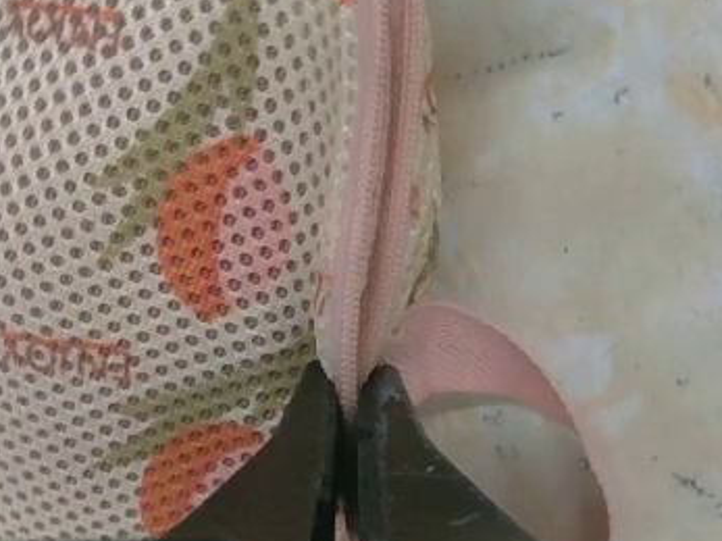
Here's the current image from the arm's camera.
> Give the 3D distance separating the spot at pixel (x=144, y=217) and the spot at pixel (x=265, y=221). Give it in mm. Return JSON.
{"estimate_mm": 20}
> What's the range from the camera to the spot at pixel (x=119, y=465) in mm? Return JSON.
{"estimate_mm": 159}
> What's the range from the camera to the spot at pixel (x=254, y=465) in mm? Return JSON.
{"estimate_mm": 100}
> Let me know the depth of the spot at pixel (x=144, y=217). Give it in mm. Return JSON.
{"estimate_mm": 142}
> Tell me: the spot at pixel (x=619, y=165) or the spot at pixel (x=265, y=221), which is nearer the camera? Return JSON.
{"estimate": "spot at pixel (x=265, y=221)"}
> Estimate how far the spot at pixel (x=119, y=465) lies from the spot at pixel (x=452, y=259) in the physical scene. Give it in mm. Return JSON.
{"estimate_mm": 74}
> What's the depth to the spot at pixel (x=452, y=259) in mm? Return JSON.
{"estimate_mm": 180}
